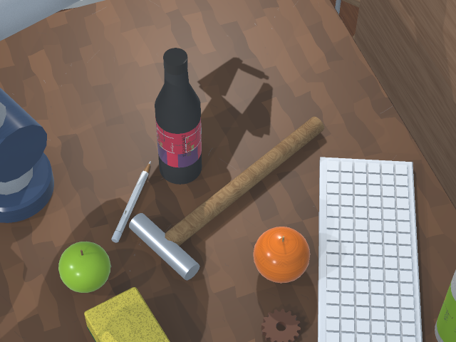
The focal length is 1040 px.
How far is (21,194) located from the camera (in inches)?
55.10

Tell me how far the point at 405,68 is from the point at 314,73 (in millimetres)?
290

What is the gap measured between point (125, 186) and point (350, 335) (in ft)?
1.244

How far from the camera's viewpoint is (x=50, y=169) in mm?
1426

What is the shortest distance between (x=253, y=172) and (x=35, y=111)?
342mm

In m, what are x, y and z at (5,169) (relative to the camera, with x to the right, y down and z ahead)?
(-0.282, -0.002, 1.322)

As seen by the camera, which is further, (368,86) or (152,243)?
(368,86)

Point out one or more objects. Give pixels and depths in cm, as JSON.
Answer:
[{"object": "keyboard", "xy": [368, 252], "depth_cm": 137.6}, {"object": "gear", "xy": [283, 320], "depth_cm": 132.2}]

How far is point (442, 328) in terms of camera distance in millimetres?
1287

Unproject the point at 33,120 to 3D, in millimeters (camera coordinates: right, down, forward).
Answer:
(-246, -64, 1323)

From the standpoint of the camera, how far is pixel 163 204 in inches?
56.47

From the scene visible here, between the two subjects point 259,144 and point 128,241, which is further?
point 259,144

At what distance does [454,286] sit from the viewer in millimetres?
1218

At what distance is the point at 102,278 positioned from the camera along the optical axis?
52.08 inches

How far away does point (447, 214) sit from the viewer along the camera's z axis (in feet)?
4.689

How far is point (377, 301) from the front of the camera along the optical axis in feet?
4.365

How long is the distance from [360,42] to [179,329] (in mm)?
841

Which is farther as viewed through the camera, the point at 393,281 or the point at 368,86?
the point at 368,86
